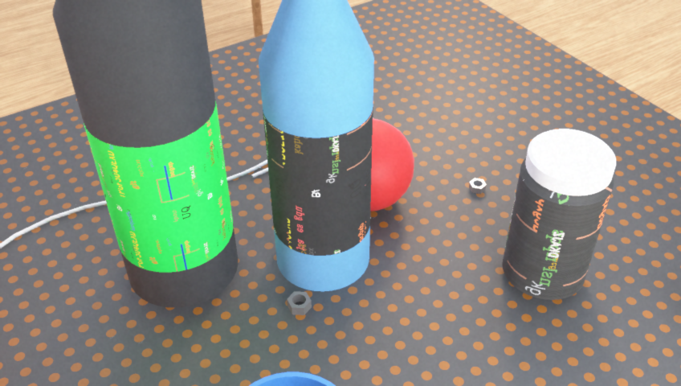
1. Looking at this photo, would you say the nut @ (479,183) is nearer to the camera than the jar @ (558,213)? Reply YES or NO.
NO.
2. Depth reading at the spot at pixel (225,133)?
0.744 meters.
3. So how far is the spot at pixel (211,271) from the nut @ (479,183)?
0.258 meters.
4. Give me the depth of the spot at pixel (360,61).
0.474 meters.
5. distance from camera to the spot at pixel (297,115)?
0.479 meters.
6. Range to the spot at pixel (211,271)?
0.567 meters.
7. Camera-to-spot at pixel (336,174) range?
0.512 meters.
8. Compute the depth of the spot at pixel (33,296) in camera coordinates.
0.587 meters.
